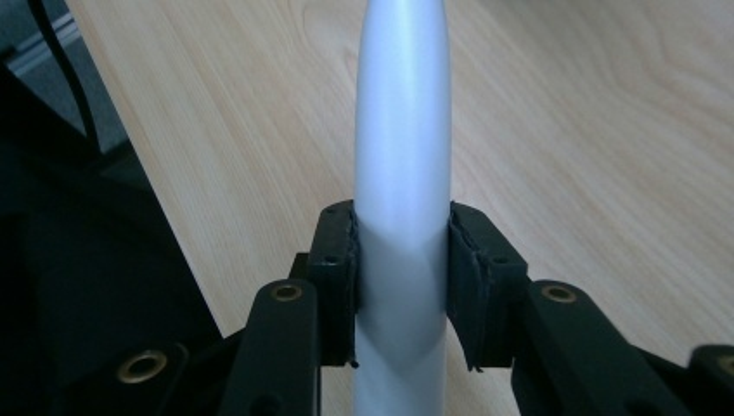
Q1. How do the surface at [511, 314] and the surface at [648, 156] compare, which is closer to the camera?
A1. the surface at [511, 314]

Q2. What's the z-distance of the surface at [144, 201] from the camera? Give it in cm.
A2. around 21.7 cm

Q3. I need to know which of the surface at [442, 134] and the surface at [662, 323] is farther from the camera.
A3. the surface at [662, 323]

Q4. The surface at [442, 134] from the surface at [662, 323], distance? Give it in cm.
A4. around 13.9 cm

